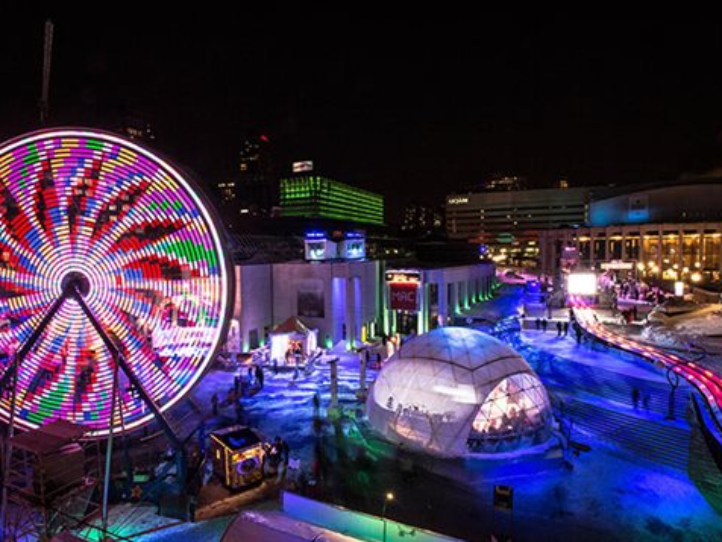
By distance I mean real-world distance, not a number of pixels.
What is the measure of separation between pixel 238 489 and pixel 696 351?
2522cm

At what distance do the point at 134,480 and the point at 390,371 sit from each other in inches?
424

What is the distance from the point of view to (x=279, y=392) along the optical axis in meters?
26.2

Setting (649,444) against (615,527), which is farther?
(649,444)

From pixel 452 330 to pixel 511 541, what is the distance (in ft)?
34.1

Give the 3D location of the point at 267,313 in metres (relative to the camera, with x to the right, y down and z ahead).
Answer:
(-7.40, 3.35, 38.01)

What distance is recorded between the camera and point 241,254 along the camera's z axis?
40575 mm

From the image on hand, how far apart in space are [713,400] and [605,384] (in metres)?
5.17

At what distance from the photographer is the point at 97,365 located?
13181 millimetres

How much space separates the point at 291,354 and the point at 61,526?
2138cm

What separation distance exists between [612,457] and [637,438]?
7.79 feet

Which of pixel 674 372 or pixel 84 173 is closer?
pixel 84 173

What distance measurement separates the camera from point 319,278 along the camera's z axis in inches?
1462

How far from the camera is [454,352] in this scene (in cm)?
2021

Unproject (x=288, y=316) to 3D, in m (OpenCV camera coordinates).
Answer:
(-5.74, 3.59, 38.15)

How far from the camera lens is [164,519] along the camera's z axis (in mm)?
13496

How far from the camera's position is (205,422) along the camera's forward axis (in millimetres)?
21331

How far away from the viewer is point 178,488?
1468cm

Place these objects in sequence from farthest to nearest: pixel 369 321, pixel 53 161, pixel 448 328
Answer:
pixel 369 321
pixel 448 328
pixel 53 161

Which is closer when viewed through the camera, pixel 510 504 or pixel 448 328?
pixel 510 504

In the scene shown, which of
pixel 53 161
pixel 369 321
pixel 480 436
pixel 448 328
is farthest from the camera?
pixel 369 321

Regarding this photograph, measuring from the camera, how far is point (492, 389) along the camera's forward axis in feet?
62.4

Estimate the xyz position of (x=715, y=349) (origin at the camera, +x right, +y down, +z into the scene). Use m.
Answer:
(19.18, 4.31, 28.43)
